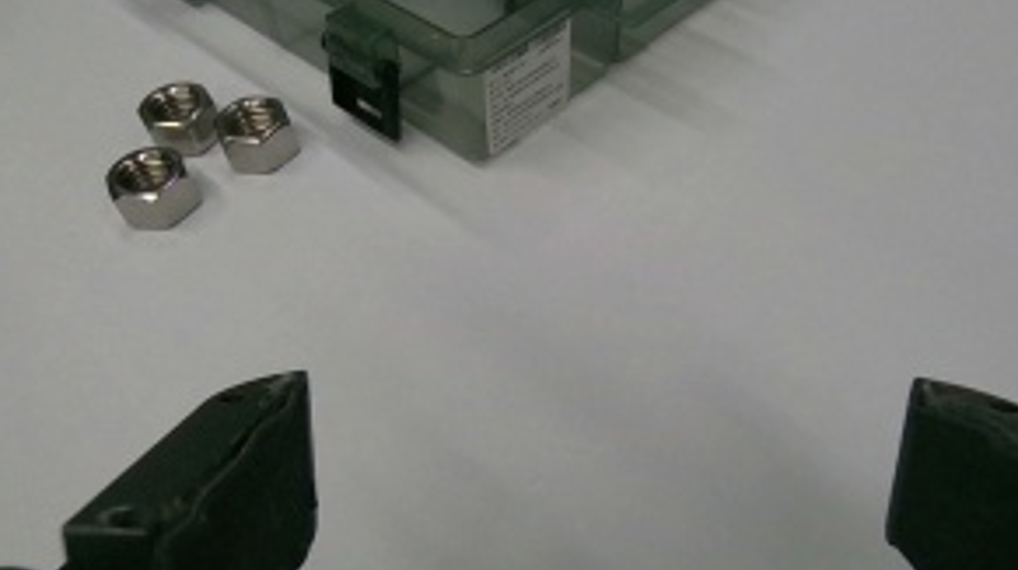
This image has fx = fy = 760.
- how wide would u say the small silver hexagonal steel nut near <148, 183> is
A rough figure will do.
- approximately 2cm
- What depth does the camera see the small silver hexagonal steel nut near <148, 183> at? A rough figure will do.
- approximately 22cm
